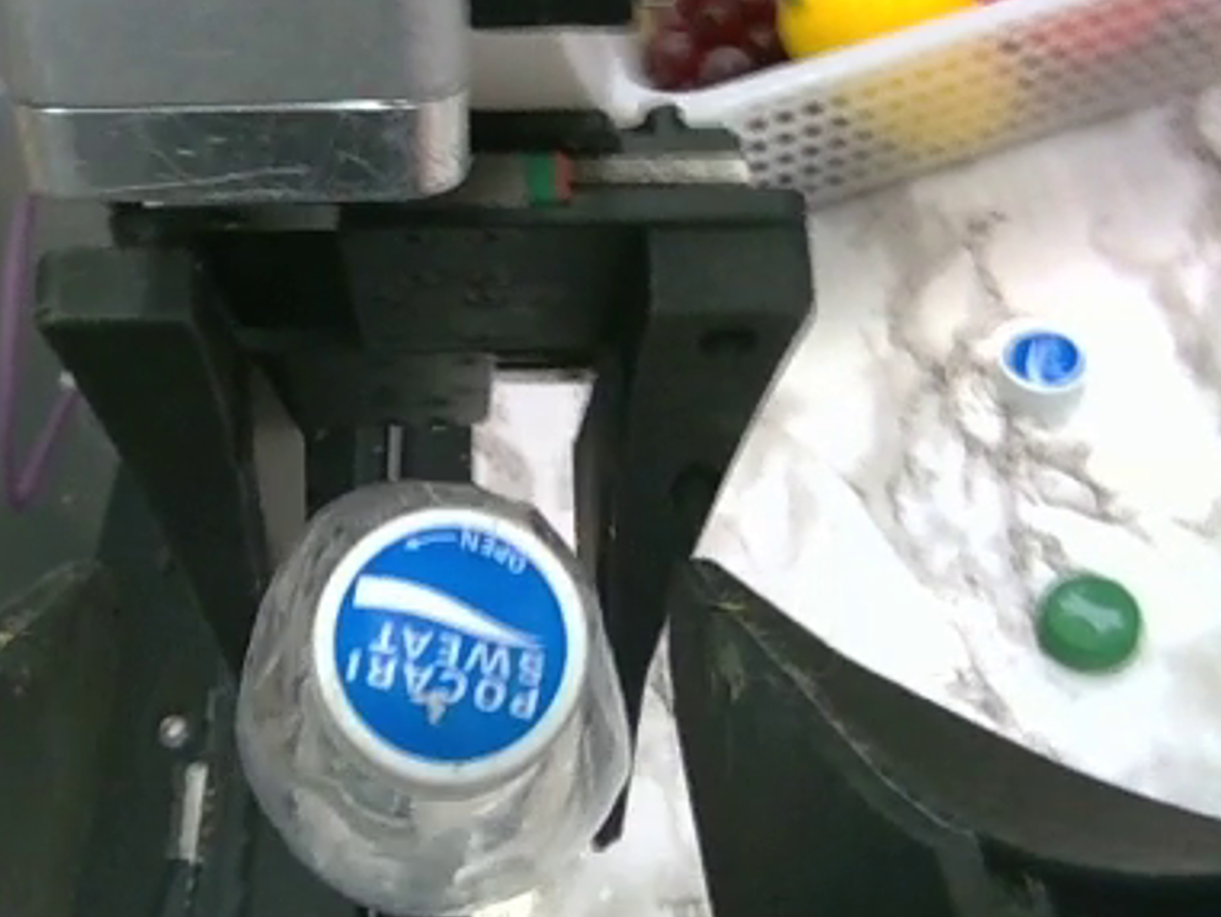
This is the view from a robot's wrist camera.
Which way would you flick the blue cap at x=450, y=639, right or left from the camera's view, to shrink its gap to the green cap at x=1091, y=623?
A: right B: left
A
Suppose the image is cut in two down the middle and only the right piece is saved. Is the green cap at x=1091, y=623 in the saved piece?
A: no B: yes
B
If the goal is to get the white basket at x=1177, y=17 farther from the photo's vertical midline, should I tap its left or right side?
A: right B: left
B
